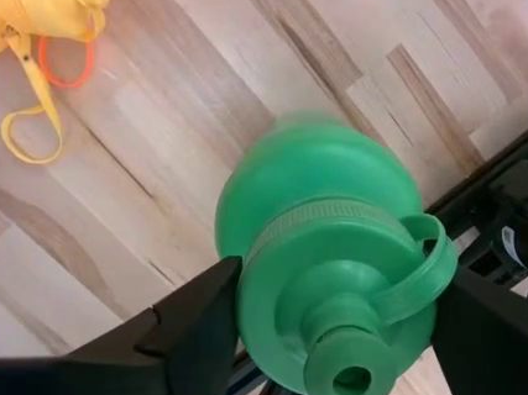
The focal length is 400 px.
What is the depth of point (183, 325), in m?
0.068
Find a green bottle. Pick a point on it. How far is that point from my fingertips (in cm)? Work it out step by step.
Where the fingertips would meet: at (340, 279), depth ≈ 10.9 cm
Green bottle: at (322, 273), depth ≈ 9.0 cm
Forward = object depth - fingertip depth = 9.0 - 10.9 = -1.9 cm
Right of the fingertips ≈ -0.6 cm
Down from the fingertips ≈ -0.5 cm
Straight-line distance = √(forward² + right² + down²) = √((-1.9)² + (-0.6)² + (-0.5)²) = 2.1 cm
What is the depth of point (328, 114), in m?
0.253
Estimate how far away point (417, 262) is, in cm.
9.0
